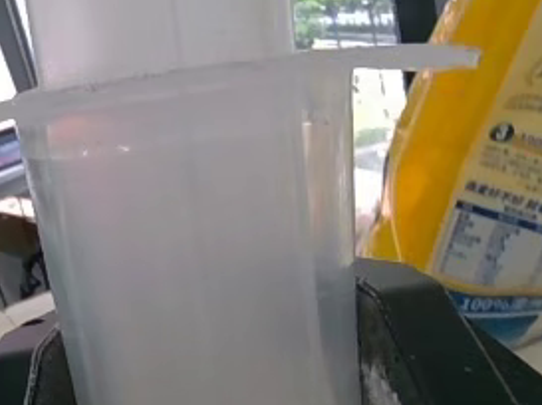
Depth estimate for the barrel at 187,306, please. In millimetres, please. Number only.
78
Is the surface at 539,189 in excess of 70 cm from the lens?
No.
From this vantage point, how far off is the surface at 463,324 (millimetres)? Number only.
74
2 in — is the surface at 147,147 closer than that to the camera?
No.
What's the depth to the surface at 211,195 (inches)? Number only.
3.0
